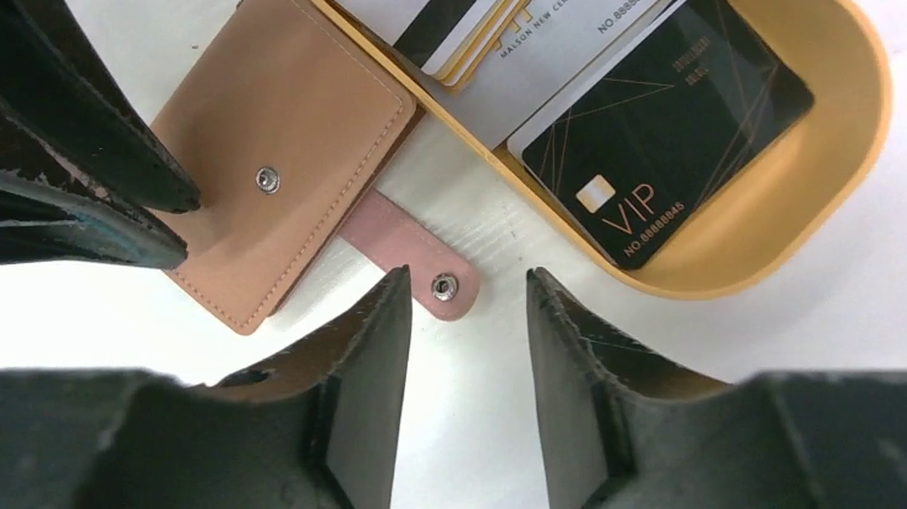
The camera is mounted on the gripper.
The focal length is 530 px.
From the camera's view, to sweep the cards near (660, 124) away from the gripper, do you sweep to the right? Yes.
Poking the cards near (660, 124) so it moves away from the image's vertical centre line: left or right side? Left.
